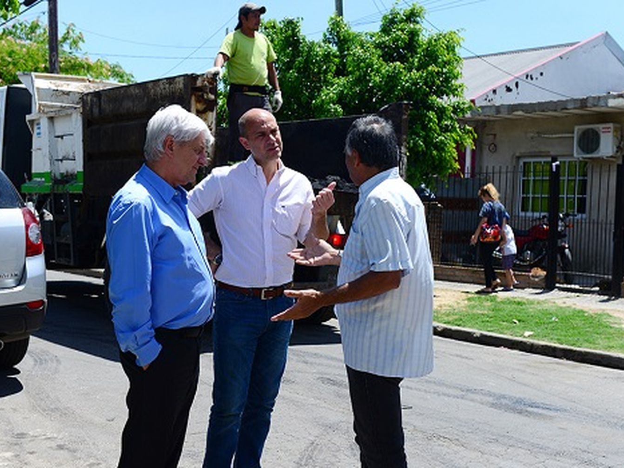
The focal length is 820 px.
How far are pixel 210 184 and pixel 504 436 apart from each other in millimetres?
2892

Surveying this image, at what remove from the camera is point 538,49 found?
86.4ft

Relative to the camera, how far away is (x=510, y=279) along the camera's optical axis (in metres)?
14.0

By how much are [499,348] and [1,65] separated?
2341 centimetres

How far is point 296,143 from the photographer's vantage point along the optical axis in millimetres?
9156

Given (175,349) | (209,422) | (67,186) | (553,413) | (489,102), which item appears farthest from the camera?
(489,102)

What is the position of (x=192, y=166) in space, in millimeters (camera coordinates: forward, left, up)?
(3508, 510, 285)

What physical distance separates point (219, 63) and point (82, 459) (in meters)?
4.15

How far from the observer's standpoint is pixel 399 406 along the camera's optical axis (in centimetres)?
358

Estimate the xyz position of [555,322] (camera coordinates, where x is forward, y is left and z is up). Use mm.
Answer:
(10742, -3175, -1148)

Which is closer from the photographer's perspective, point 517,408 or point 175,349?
point 175,349

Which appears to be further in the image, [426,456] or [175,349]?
[426,456]

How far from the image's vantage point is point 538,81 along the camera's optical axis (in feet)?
74.3

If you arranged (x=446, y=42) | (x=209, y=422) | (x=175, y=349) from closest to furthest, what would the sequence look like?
(x=175, y=349), (x=209, y=422), (x=446, y=42)

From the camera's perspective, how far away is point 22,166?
1220cm

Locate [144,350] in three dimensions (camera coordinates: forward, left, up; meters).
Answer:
(3.21, 0.65, -0.45)

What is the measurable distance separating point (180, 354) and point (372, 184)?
43.0 inches

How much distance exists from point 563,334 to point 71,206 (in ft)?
20.8

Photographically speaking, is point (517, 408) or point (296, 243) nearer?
point (296, 243)

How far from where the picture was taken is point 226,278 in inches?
168

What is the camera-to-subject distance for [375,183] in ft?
11.8

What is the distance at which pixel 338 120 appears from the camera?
8719mm

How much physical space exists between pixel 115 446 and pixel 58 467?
0.46 m
